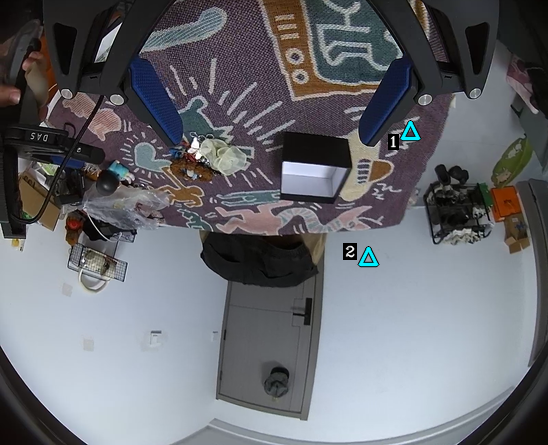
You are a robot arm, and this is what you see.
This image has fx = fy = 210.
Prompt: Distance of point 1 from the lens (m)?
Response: 0.26

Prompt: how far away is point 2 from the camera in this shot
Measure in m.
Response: 1.64

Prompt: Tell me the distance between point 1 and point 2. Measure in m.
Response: 1.60

